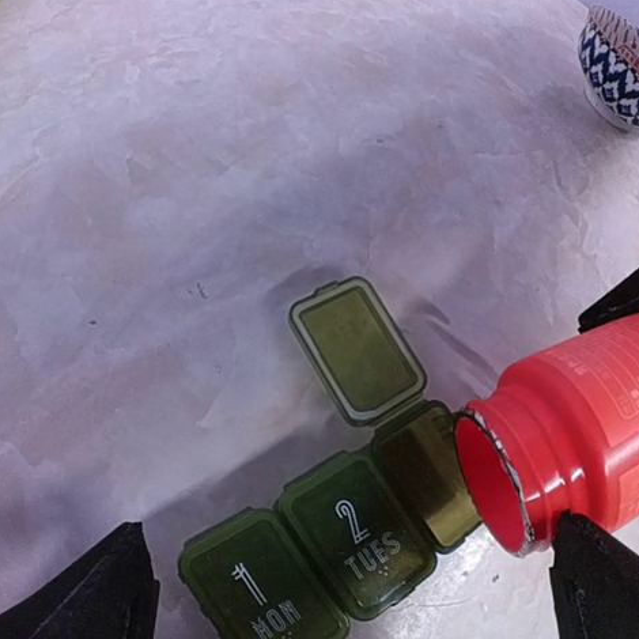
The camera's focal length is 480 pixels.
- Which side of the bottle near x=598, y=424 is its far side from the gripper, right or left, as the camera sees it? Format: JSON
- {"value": "right"}
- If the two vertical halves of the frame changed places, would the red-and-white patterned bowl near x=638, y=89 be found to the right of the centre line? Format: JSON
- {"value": "no"}
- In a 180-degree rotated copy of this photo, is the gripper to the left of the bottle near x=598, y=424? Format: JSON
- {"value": "no"}
